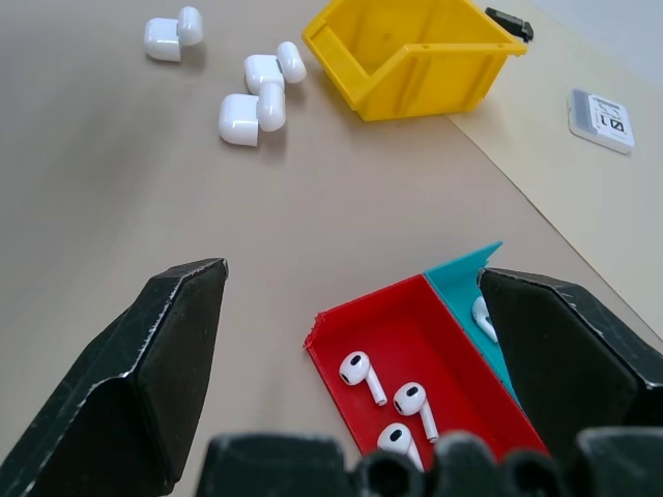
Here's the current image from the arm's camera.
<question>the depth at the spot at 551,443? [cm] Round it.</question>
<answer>7 cm</answer>
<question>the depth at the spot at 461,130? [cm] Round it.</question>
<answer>42 cm</answer>
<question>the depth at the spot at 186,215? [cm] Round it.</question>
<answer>27 cm</answer>
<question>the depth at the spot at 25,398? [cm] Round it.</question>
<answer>19 cm</answer>
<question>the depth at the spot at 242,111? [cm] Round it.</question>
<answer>32 cm</answer>
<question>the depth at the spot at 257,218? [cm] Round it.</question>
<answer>28 cm</answer>
